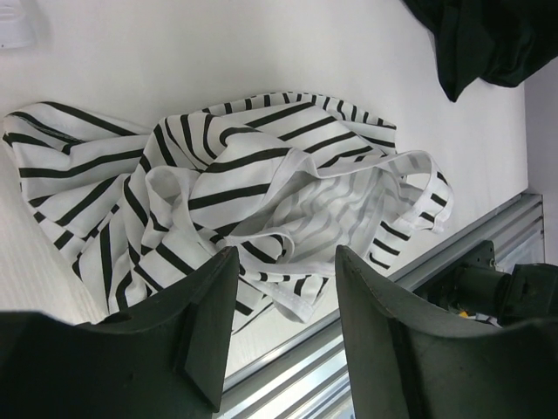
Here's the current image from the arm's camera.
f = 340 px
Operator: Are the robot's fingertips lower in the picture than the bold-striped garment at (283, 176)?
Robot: Yes.
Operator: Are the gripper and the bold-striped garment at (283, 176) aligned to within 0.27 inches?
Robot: No
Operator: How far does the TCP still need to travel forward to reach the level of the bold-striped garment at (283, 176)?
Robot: It's 65 millimeters.
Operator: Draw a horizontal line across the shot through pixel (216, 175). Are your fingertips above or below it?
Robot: In the shot, the fingertips are below pixel (216, 175).
